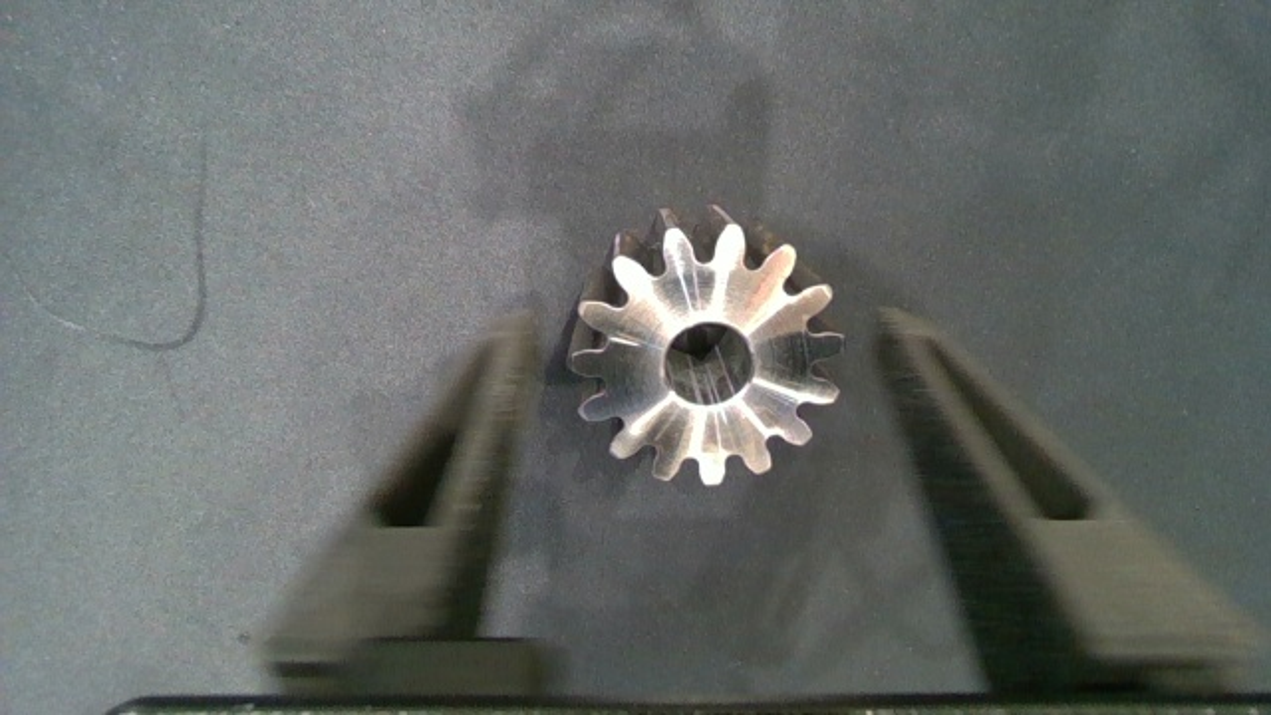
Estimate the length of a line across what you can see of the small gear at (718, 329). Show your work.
Physical span: about 3.8 cm
Endpoints: (654, 448), (761, 250)
Span in the image = sqrt((761 - 654)^2 + (448 - 250)^2) = 225 px
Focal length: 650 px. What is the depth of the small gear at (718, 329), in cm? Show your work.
Distance = focal length * physical span / span in the image = 650 * 3.8 / 225 = 11.0 cm
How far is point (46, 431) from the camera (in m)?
0.150
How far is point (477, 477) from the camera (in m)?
0.083
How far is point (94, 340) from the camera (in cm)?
14.3
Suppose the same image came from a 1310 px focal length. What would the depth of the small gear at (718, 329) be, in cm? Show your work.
Distance = focal length * physical span / span in the image = 1310 * 3.8 / 225 = 22.1 cm
